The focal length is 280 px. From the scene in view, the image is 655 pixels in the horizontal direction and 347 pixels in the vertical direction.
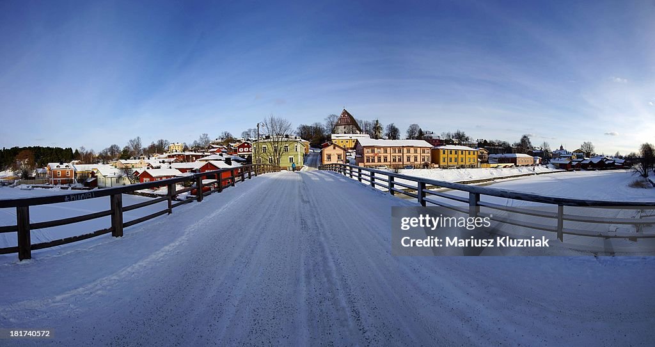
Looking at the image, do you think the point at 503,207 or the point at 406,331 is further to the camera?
the point at 503,207

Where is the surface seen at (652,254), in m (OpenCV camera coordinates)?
(4.82, 1.20, 4.10)

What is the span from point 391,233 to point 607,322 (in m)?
3.29

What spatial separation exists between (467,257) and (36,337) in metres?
5.27

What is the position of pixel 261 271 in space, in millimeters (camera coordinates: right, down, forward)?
(-907, 1346, 3789)

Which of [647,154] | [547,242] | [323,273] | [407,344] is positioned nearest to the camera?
[407,344]

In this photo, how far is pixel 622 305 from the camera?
3.00 meters

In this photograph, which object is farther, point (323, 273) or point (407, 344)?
point (323, 273)

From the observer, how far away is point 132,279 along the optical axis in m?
3.65

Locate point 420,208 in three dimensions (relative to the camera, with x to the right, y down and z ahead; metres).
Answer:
(2.60, 0.98, 7.73)

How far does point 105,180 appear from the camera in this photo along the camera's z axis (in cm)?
5750

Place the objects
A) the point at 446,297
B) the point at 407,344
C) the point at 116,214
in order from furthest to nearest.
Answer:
the point at 116,214 → the point at 446,297 → the point at 407,344

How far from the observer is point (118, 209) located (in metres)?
5.49

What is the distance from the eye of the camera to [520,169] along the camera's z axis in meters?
75.3

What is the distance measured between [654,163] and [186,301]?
78.9 m

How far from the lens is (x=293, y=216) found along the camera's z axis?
7.29m

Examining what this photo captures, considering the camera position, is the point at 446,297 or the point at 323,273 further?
the point at 323,273

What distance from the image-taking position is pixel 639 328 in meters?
2.66

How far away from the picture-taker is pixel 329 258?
4.29 meters

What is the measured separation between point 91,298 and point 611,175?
8460 centimetres

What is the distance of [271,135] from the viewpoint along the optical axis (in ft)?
179

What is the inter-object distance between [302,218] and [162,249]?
123 inches

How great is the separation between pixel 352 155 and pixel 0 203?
7512 cm
